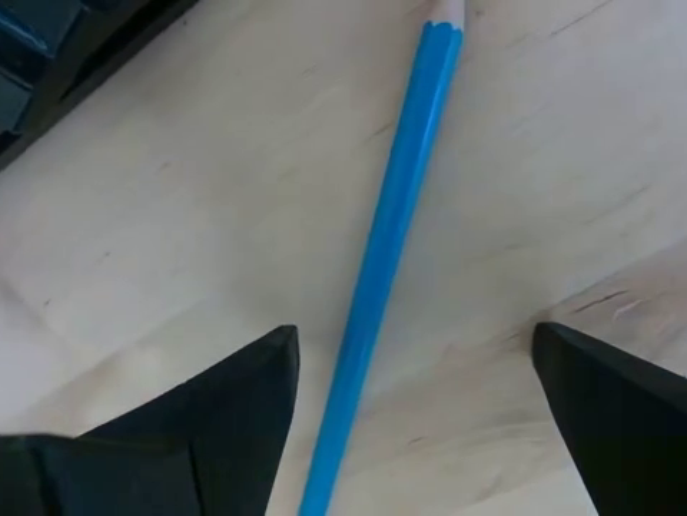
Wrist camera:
### Given 8cm, is the point at column 193, row 258 nearer the camera than that? Write 1 for yes and 0 for no.
0

### How long would a straight line from the point at column 248, row 128 to the point at column 574, row 108 be?
6.6cm

### please estimate depth for the point at column 248, row 128
9.8cm

### I'm trying to tell which is farther from the camera, the point at column 334, row 392 or the point at column 576, row 347.
the point at column 334, row 392

